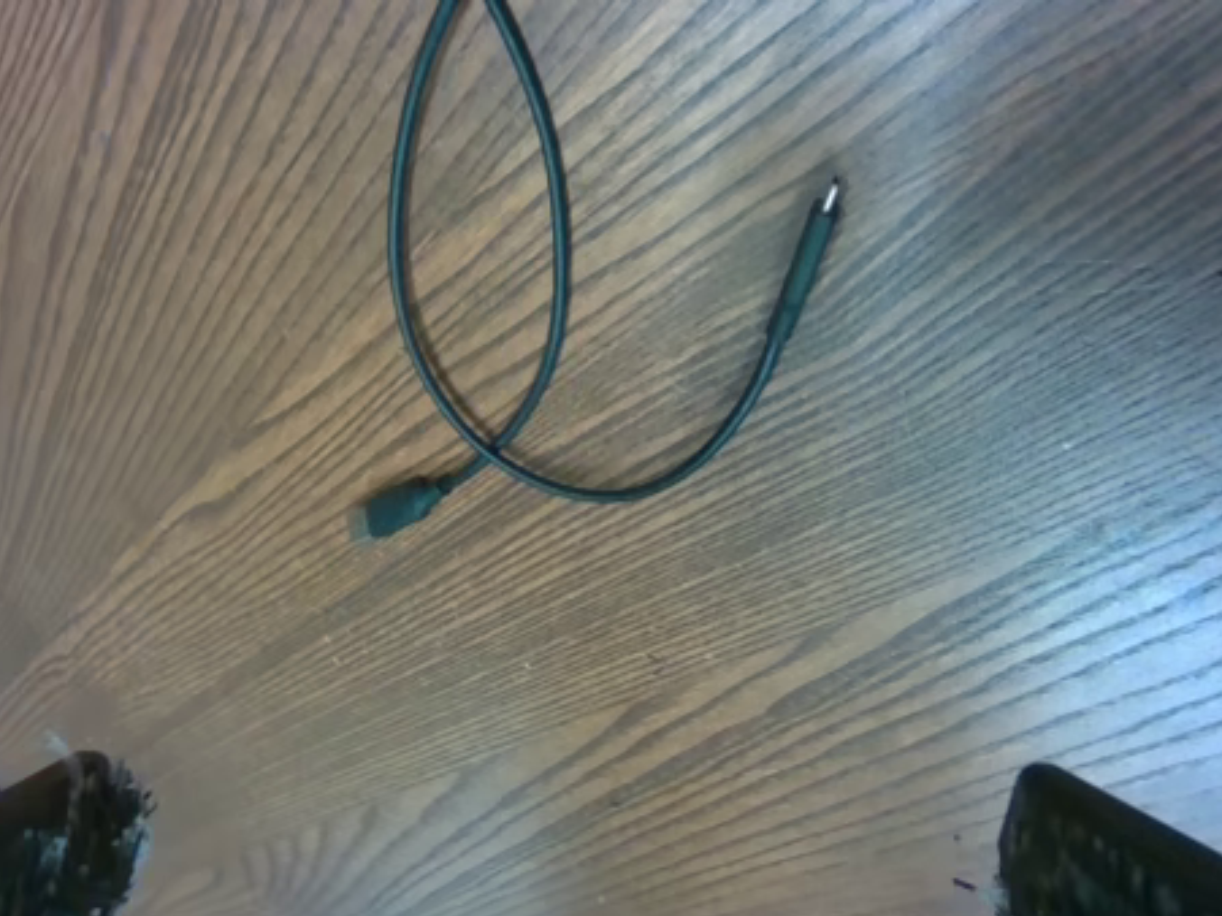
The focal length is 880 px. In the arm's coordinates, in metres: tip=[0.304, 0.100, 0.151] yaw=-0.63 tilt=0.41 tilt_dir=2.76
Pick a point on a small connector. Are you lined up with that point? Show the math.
Small connector: at (405, 502)
Spot straight below the gripper: (832, 326)
Offset right in the picture ≈ -0.137 m
Offset up in the picture ≈ -0.086 m
Picture right, in the arm's axes = (cos(yaw), sin(yaw)) = (cos(-0.63), sin(-0.63)) = (0.808, -0.589)
Picture up, in the arm's axes = (-sin(yaw), cos(yaw)) = (0.589, 0.808)
Move = offset right × picture right + offset up × picture up = -0.137 × (0.808, -0.589) + (-0.086) × (0.589, 0.808) = (-0.161, 0.011) m
New position = tip + move = (0.304, 0.100) + (-0.161, 0.011) = (0.143, 0.111) m
Length of the move = √((-0.161)² + 0.011²) = 0.161 m
Lined up (within 0.02 m)? 0.161 ≥ 0.02, so no
